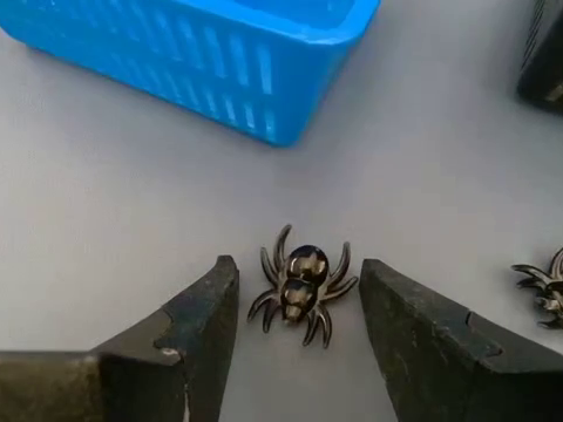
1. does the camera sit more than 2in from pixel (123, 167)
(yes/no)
Yes
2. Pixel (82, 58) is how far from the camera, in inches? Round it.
5in
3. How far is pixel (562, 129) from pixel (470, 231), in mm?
54mm
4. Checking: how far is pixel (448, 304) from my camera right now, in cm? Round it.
8cm
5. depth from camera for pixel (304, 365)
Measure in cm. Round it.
10cm
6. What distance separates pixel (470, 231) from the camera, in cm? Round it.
12cm
